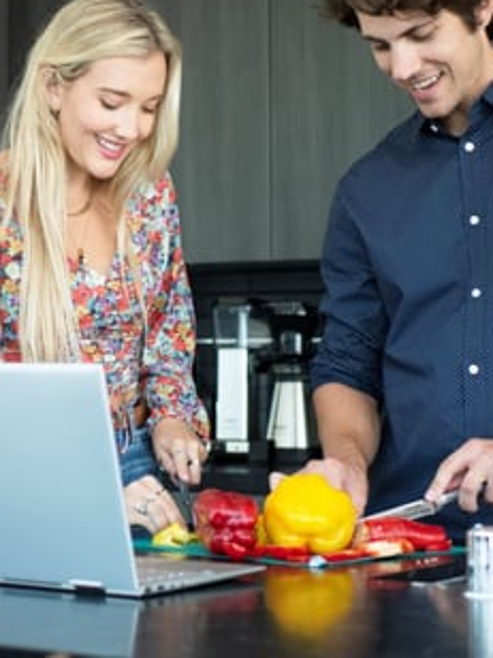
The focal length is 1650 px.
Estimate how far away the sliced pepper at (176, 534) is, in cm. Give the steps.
Edge pixels: (151, 536), (196, 537)
True size: about 5.5 cm
Size in the image = sqrt((196 - 151)^2 + (537 - 536)^2) = 45 px
Depth = focal length * true size / size in the image = 1650 * 5.5 / 45 = 201.7 cm
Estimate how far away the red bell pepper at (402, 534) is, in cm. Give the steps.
Edge pixels: (357, 529), (450, 539)
True size: about 11.2 cm
Size in the image = sqrt((450 - 357)^2 + (539 - 529)^2) = 94 px
Depth = focal length * true size / size in the image = 1650 * 11.2 / 94 = 196.6 cm
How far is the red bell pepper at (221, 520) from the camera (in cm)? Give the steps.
Edge pixels: (227, 490), (227, 557)
True size: about 8.0 cm
Size in the image = 557 - 490 = 67 px
Depth = focal length * true size / size in the image = 1650 * 8.0 / 67 = 197.0 cm
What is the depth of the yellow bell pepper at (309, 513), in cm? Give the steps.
Edge pixels: (261, 513), (358, 513)
True size: about 11.3 cm
Size in the image = 358 - 261 = 97 px
Depth = focal length * true size / size in the image = 1650 * 11.3 / 97 = 192.2 cm
